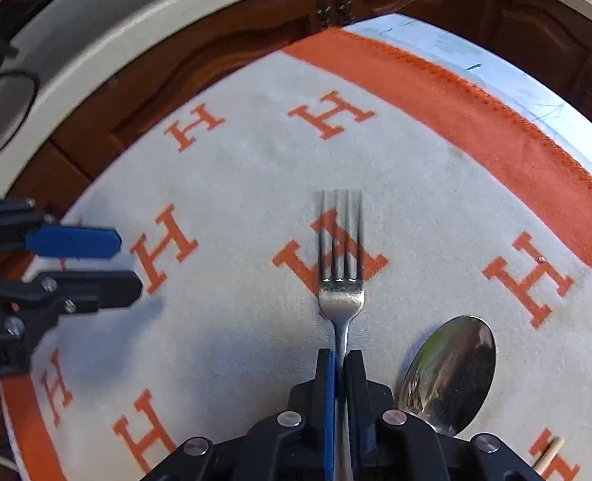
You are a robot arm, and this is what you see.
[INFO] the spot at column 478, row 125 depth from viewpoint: 18 centimetres.
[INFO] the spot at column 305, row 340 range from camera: 14 centimetres.
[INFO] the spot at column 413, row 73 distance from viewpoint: 22 centimetres.
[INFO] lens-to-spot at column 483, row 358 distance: 10 centimetres.
